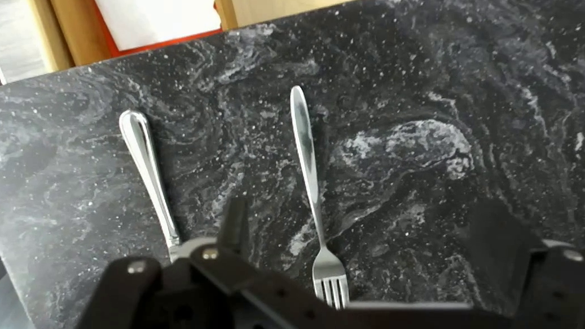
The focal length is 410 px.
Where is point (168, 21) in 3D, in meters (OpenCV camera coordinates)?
(-0.126, -0.145, 0.420)

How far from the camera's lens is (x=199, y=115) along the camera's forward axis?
30.8 centimetres

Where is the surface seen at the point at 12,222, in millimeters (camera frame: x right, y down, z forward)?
(-233, 48, 338)

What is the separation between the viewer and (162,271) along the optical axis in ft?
0.36

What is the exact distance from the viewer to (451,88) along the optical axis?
29.5 cm

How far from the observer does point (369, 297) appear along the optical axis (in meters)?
0.34

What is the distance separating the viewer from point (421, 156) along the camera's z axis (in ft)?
1.01

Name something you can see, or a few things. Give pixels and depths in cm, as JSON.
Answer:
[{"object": "silver fork", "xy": [312, 194], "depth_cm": 31.6}, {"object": "silver knife", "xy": [151, 178], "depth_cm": 31.7}]

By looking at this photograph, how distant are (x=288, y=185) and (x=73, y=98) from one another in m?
0.17

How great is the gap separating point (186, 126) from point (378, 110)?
142 mm

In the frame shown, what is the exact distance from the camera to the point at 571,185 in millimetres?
308

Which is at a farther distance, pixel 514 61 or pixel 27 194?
pixel 27 194

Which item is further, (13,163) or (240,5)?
(240,5)

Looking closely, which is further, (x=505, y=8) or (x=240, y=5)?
(x=240, y=5)

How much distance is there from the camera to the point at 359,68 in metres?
0.29

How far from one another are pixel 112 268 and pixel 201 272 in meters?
0.02

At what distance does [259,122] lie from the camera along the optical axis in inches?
12.09

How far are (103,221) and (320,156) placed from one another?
0.606ft
